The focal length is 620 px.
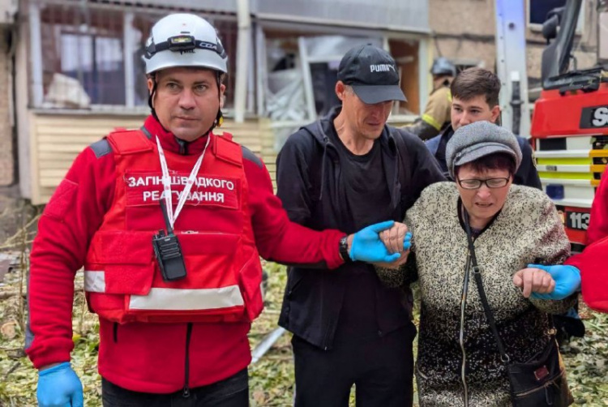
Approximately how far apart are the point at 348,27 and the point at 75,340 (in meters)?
9.38

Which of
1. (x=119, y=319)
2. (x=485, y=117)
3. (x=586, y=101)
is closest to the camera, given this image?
(x=119, y=319)

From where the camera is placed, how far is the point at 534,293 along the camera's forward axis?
2268 millimetres

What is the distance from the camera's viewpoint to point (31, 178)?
10.0 metres

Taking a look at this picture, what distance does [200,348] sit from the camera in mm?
2238

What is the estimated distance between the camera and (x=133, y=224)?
7.13 ft

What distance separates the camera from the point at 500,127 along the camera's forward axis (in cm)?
244

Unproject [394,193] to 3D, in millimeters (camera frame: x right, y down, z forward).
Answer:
(398, -45, 2725)

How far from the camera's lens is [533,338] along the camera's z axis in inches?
95.0

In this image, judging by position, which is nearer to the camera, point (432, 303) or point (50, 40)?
point (432, 303)

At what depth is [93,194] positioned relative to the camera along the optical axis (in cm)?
217

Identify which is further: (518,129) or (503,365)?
(518,129)

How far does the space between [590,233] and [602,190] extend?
0.59 feet

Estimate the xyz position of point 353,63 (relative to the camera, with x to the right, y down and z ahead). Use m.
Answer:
(0.22, -0.63, 2.77)

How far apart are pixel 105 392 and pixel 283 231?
0.92 metres

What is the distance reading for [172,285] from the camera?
2.16 metres

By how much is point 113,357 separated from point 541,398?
1.59 metres

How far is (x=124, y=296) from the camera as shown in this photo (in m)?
2.14

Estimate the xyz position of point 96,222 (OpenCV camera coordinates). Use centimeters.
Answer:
(-74, 7, 219)

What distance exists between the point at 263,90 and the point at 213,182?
31.7 ft

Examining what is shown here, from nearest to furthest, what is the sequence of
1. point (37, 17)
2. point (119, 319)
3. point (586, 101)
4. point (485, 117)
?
point (119, 319) < point (485, 117) < point (586, 101) < point (37, 17)

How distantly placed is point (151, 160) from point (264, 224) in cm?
55

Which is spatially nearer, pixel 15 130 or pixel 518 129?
pixel 518 129
